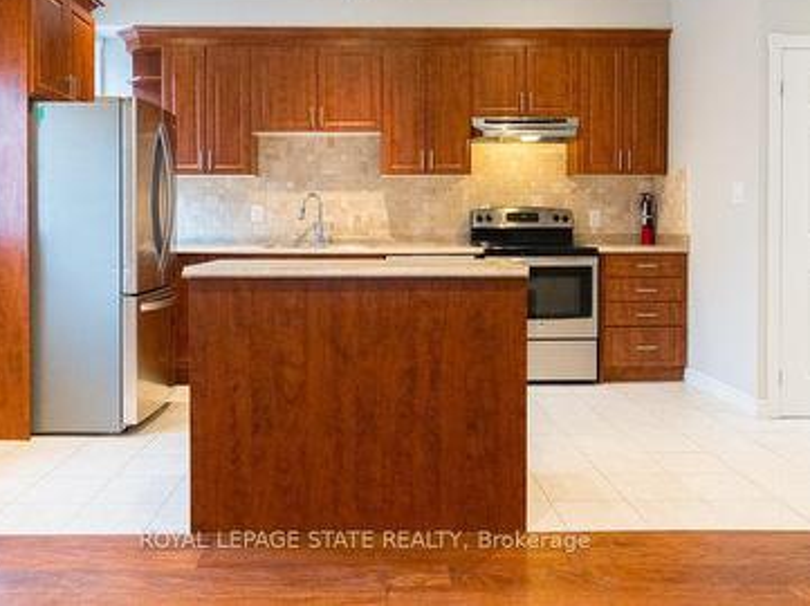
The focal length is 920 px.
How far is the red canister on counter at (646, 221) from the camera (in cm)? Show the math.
Endpoints: (646, 191), (648, 245)
True size ≈ 37.3 cm
Size in pixels = sqrt((648 - 646)^2 + (245 - 191)^2) = 54 px
Depth = focal length * true size / size in pixels = 920 * 37.3 / 54 = 635.5 cm
